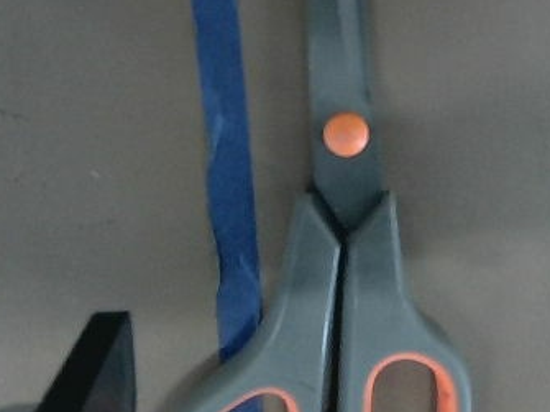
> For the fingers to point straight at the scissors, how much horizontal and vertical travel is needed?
left 3 mm; up 16 mm
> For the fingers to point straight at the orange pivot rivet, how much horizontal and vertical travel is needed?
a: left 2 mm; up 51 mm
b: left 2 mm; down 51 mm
a
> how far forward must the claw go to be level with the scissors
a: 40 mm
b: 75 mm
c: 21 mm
c
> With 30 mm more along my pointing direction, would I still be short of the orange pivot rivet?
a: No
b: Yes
a
